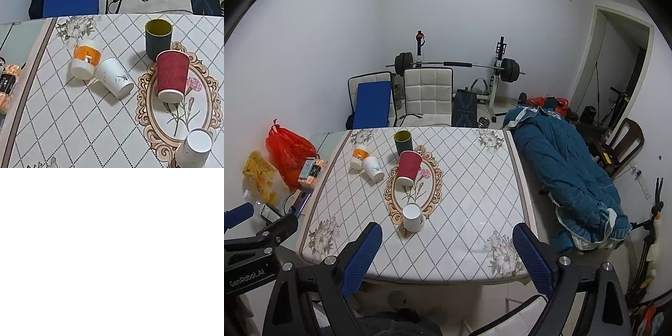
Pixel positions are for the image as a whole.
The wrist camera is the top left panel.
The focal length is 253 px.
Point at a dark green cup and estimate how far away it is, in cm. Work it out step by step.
Location: (158, 39)
Edges: (145, 40), (171, 38)
Apparent span = √((171 - 145)² + (40 - 38)²) = 26 px
True span ≈ 7.0 cm
Depth = focal length · true span / apparent span = 253 · 7.0 / 26 = 68.1 cm
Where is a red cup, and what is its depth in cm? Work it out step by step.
Location: (171, 76)
Edges: (172, 49), (172, 104)
Apparent span = 104 - 49 = 55 px
True span ≈ 13.8 cm
Depth = focal length · true span / apparent span = 253 · 13.8 / 55 = 63.5 cm
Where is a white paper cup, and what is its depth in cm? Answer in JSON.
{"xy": [193, 150], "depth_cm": 48.1}
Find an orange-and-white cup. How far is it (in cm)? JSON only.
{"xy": [85, 60], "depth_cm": 64.7}
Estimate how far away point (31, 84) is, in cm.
69.5
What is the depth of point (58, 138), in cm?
60.2
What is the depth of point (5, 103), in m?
0.624
